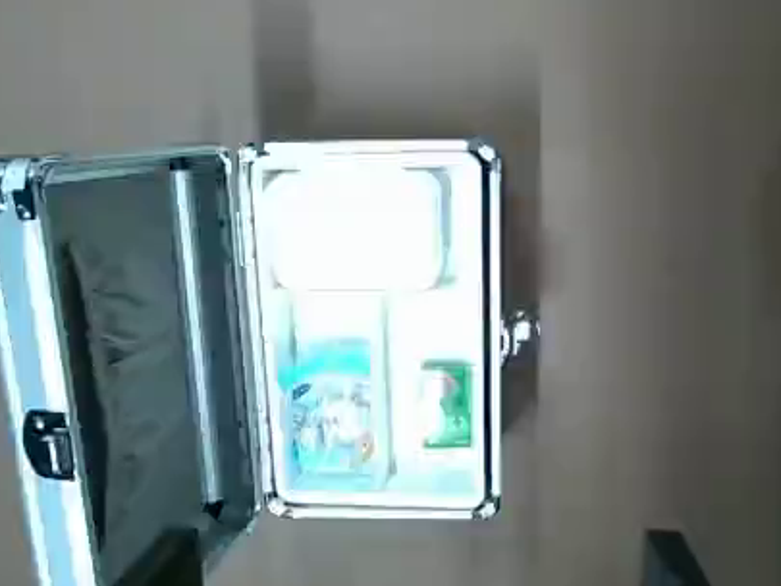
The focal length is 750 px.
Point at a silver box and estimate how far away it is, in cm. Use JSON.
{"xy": [245, 328], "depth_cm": 49.5}
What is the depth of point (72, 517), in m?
0.339
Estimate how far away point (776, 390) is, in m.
0.600
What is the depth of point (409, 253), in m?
0.477
